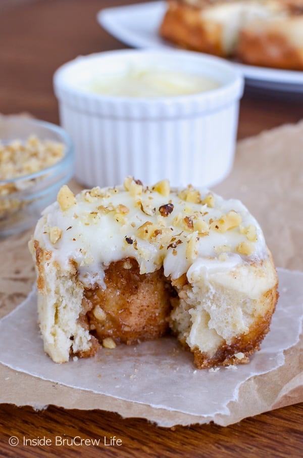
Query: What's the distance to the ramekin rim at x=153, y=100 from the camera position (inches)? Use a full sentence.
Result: Relative to the camera, the ramekin rim at x=153, y=100 sits at a depth of 15.9 inches.
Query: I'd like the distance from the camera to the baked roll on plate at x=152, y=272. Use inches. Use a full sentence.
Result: Along the camera's viewing axis, the baked roll on plate at x=152, y=272 is 12.0 inches out.
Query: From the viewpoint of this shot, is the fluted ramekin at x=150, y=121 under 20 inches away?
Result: Yes
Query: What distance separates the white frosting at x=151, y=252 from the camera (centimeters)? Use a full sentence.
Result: The white frosting at x=151, y=252 has a depth from the camera of 29.9 centimeters.
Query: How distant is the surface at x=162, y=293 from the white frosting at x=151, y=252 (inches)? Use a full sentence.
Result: The 3D distance between the white frosting at x=151, y=252 and the surface at x=162, y=293 comes to 0.8 inches.
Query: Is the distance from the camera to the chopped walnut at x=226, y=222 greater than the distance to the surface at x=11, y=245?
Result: No
